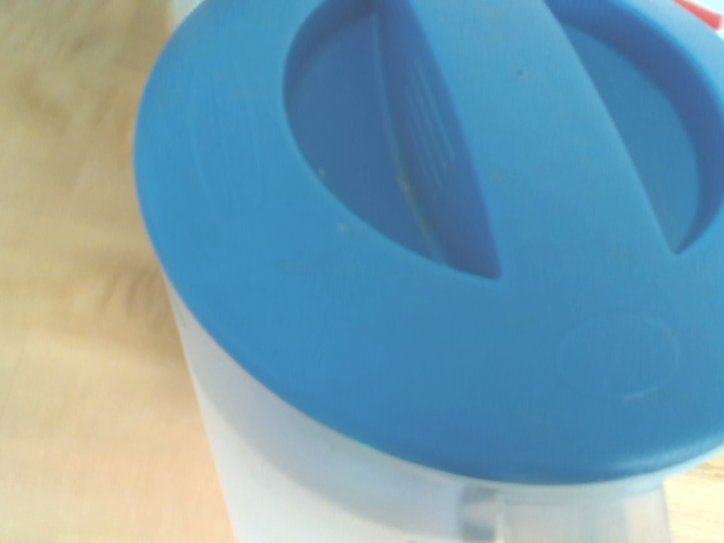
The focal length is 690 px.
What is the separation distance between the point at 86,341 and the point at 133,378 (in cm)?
3.3

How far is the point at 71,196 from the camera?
0.40m

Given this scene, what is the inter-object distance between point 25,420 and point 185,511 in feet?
0.33

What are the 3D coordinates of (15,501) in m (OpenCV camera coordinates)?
(-0.183, 0.122, 0.367)

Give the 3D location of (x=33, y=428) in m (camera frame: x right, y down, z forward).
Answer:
(-0.177, 0.085, 0.376)

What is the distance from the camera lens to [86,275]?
396mm

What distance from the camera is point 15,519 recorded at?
14.40 inches

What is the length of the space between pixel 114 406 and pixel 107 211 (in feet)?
0.37

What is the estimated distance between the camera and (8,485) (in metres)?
0.37

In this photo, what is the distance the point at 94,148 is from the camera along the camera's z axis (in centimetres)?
40.9

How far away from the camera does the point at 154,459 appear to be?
0.39 m

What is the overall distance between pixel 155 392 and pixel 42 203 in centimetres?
12.6

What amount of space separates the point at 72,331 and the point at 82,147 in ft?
0.35

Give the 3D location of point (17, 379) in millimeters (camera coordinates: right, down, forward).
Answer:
(-187, 59, 379)

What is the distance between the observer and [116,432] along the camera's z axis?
385 mm

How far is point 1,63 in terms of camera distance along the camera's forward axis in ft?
1.33

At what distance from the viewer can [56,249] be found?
0.40 m
